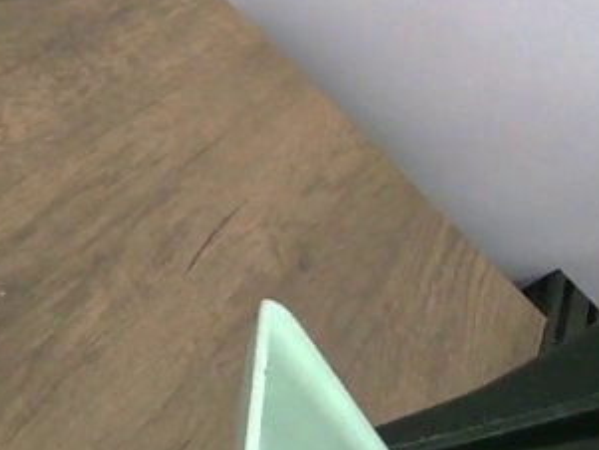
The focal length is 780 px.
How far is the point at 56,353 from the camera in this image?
14.32 inches

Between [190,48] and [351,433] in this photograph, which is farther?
[190,48]

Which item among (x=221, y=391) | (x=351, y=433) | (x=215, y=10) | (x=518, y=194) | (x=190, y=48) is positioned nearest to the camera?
(x=351, y=433)

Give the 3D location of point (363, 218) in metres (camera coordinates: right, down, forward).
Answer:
(0.045, -0.005, 0.569)

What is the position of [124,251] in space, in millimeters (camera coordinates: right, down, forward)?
(-96, 15, 420)

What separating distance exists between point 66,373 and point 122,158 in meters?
0.144

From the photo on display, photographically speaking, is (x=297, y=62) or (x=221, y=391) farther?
(x=297, y=62)

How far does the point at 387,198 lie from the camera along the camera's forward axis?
1.971 feet

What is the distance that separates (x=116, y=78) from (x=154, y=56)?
43 mm

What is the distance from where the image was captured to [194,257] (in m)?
0.450

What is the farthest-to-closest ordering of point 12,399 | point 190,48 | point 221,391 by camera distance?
point 190,48, point 221,391, point 12,399

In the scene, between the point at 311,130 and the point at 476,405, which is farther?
the point at 311,130

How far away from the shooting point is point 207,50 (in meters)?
0.558

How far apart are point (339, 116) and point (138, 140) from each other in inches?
7.79

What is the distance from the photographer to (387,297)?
539 millimetres

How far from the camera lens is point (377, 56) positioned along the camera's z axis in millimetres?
646

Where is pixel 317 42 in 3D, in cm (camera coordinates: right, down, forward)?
(1.4, -15.0, 65.7)

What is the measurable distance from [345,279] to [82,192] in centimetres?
18.7

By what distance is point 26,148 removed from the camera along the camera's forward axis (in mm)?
415

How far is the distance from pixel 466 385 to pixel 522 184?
198 millimetres

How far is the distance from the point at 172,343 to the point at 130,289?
3.6 cm

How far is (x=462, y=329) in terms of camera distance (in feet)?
1.882

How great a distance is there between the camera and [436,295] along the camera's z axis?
57.5 centimetres
